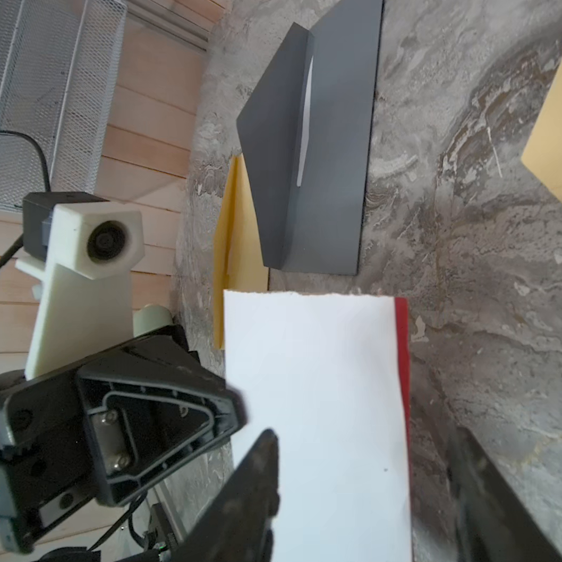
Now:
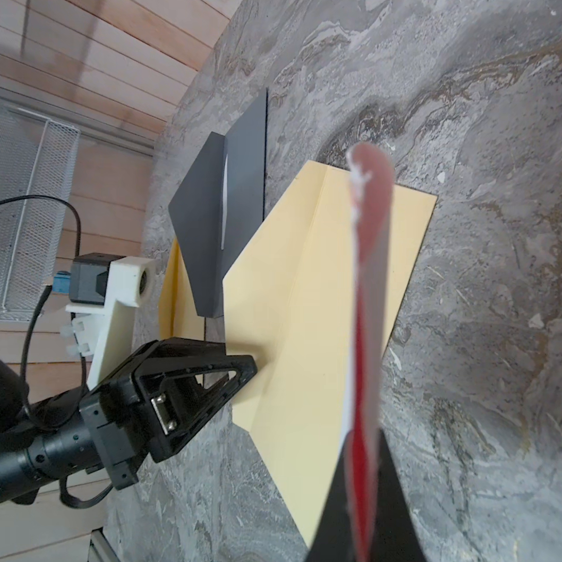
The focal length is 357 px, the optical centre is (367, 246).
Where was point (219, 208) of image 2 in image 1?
[297, 130]
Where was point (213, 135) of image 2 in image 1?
[295, 27]
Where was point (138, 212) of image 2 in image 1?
[188, 115]
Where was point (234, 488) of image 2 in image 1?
hidden
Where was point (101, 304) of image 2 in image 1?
moved
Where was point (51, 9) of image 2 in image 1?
out of view
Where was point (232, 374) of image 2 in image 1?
moved
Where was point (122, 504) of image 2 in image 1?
hidden
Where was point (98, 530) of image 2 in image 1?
hidden
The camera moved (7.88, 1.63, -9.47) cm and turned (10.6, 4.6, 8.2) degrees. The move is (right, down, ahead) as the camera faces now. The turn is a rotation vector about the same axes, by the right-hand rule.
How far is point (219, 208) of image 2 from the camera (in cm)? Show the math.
In image 1: (297, 130)
Lens distortion: small, but non-square pixels can throw off triangulation
Estimated depth ≈ 44.0 cm
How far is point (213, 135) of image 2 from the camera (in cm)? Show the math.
In image 1: (295, 27)
Lens distortion: small, but non-square pixels can throw off triangulation
Estimated depth ≈ 47.0 cm
